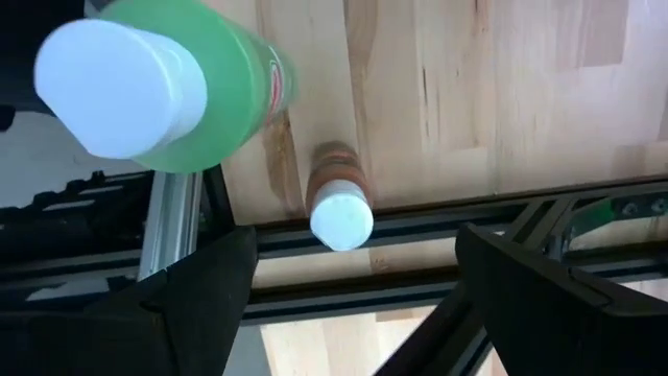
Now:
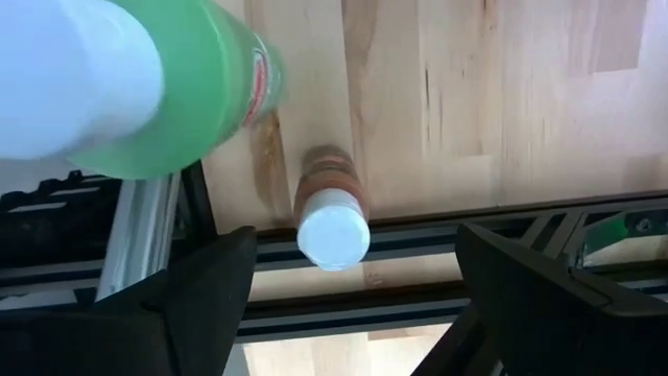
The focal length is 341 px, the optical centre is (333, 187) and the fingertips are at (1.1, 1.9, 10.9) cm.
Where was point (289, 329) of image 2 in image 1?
[302, 311]
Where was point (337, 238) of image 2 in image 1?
[344, 225]
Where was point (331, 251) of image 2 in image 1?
[338, 236]
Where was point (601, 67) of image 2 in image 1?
[588, 62]
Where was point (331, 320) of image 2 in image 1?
[341, 302]
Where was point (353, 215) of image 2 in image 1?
[358, 204]
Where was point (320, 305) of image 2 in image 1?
[331, 289]
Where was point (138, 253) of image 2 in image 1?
[171, 242]
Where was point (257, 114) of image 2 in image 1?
[272, 116]
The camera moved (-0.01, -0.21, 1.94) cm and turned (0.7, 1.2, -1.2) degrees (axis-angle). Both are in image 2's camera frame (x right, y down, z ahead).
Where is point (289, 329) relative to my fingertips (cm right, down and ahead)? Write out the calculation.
In image 1: (302, 311)
Lens distortion: small
With the camera's turn undone = (302, 311) rotated by (-0.7, -1.2, 1.2) degrees = (292, 315)
Disparity in y = 315 - 329 = -14 px
Pixels from centre = 315 - 187 = 128 px
Depth = (focal length * move down - pixels from centre * move ahead) / disparity = (341 * (-0.21) - 128 * 1.94) / (-14) = (-71.61 - 248.32) / (-14) = -319.93 / (-14) = 22.9 cm
Right of the camera = (x - centre x) * depth / focal length = (289 - 333) * 22.9 / 341 = -3.0 cm
Down from the camera = (y - centre y) * depth / focal length = (329 - 187) * 22.9 / 341 = 9.5 cm
From the fingertips = (right, down, depth) - fingertips = (-3.0, 9.5, 22.9) - (1.1, 1.9, 10.9) = (-4.1, 7.6, 12.0) cm
Would the fingertips close on that exact spot? no
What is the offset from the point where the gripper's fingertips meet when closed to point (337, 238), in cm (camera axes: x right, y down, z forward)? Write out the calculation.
In image 1: (344, 225)
Lens distortion: small
With the camera's turn undone = (344, 225) rotated by (-0.7, -1.2, 1.2) degrees = (336, 229)
Disparity in y = 229 - 238 = -9 px, too small to triangulate
Estimated depth ≈ 12.4 cm
Right of the camera = (x - centre x) * depth / focal length = (337 - 333) * 12.4 / 341 = 0.1 cm
Down from the camera = (y - centre y) * depth / focal length = (238 - 187) * 12.4 / 341 = 1.9 cm
From the fingertips = (right, down, depth) - fingertips = (0.1, 1.9, 12.4) - (1.1, 1.9, 10.9) = (-1.0, 0.0, 1.5) cm
Would the fingertips close on that exact spot? maybe
